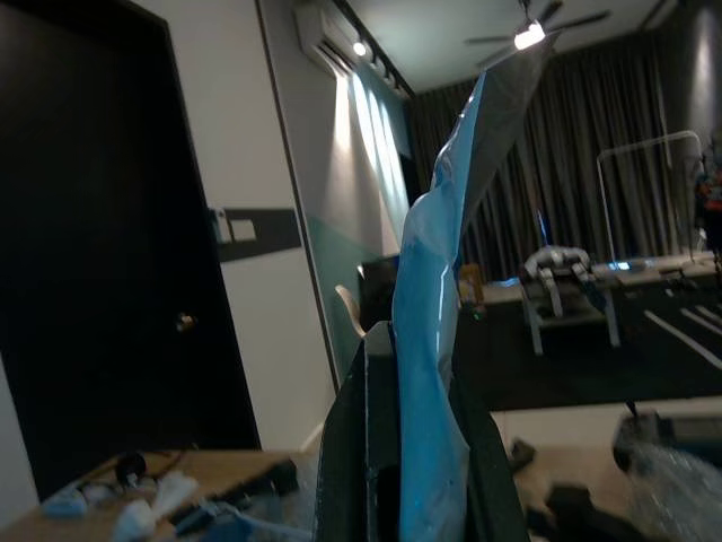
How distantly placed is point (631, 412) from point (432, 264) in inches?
19.32

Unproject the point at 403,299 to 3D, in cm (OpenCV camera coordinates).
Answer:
(0.8, 0.7, 8.6)

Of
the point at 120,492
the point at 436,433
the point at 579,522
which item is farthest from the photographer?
the point at 120,492

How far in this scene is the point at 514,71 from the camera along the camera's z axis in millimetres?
104

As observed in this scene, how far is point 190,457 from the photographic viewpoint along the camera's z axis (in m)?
0.78

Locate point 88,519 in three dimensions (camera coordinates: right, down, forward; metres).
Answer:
(-0.395, 0.368, 0.659)

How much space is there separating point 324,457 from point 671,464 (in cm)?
41.0

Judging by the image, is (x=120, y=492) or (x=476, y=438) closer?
(x=476, y=438)

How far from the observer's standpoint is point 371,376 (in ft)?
0.26

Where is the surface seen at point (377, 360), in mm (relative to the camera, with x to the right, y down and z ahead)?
(3, 17, 81)

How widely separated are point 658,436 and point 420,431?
1.462ft

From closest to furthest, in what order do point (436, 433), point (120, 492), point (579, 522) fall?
point (436, 433) → point (579, 522) → point (120, 492)

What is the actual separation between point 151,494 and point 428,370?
784 mm

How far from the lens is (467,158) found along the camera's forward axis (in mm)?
95

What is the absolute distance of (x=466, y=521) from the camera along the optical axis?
0.216 ft

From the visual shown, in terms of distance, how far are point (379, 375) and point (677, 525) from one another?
1.226 feet

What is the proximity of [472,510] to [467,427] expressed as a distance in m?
0.01

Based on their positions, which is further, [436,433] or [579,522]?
[579,522]

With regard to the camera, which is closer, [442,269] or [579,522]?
[442,269]

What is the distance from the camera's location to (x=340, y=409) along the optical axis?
7.8 centimetres

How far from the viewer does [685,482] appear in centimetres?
34.8

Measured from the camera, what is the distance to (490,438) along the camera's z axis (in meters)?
0.07

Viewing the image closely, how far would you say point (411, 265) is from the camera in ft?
0.29
